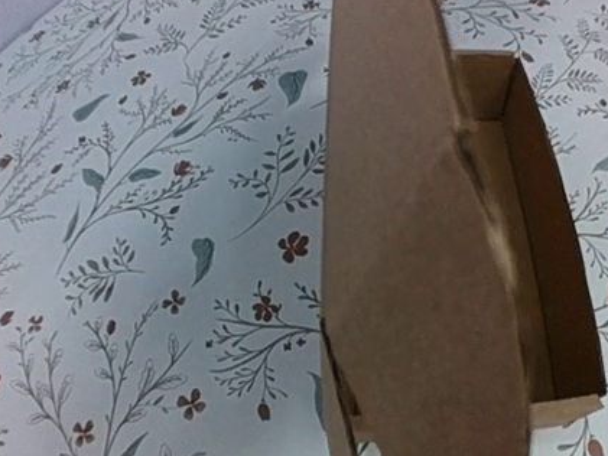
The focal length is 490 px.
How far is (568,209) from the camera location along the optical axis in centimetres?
19.1

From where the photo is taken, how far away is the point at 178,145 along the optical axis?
1.004 ft

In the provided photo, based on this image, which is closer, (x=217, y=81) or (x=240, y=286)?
(x=240, y=286)

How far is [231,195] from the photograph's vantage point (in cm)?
27.6

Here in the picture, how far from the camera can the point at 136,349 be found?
0.778 ft

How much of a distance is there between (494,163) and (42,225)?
280mm

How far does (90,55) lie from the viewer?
1.278ft

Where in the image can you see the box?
[423,247]

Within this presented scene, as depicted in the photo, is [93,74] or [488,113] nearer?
[488,113]

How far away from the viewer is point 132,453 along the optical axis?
0.210 m

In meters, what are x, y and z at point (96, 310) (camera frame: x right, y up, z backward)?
(-0.116, -0.044, -0.254)

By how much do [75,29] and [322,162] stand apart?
32.0 centimetres

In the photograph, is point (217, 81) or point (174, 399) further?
point (217, 81)

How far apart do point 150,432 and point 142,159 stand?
17.0cm

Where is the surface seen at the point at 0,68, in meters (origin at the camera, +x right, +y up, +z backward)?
(-0.312, 0.163, -0.423)

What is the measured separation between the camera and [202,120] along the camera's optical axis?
313mm

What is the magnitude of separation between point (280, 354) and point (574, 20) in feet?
1.043

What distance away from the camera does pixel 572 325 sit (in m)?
0.177
